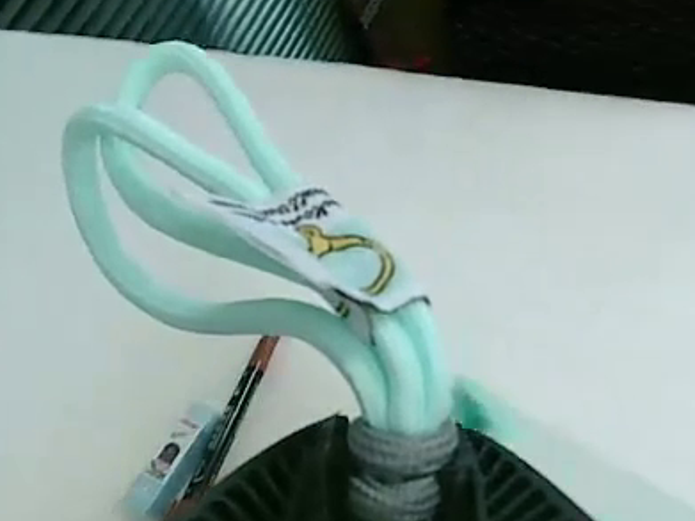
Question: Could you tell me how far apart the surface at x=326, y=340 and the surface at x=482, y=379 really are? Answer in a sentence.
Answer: Taking depth into account, the surface at x=326, y=340 and the surface at x=482, y=379 are 283 millimetres apart.

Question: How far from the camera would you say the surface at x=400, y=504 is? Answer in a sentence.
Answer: The image puts the surface at x=400, y=504 at a depth of 126 millimetres.

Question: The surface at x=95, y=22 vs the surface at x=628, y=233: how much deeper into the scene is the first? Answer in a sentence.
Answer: Taking the surface at x=628, y=233 as the reference, the surface at x=95, y=22 is farther away by 536 millimetres.

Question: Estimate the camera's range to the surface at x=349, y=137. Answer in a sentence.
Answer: The z-distance from the camera to the surface at x=349, y=137 is 516 millimetres.

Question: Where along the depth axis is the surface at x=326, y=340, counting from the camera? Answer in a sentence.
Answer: The surface at x=326, y=340 has a depth from the camera of 131 millimetres.

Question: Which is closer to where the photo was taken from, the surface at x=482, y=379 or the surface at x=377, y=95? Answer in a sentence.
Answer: Looking at the surface at x=482, y=379 and the surface at x=377, y=95, what sits nearer the lens is the surface at x=482, y=379.

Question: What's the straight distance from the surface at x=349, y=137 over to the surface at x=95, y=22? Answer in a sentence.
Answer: The real-world distance between the surface at x=349, y=137 and the surface at x=95, y=22 is approximately 562 millimetres.

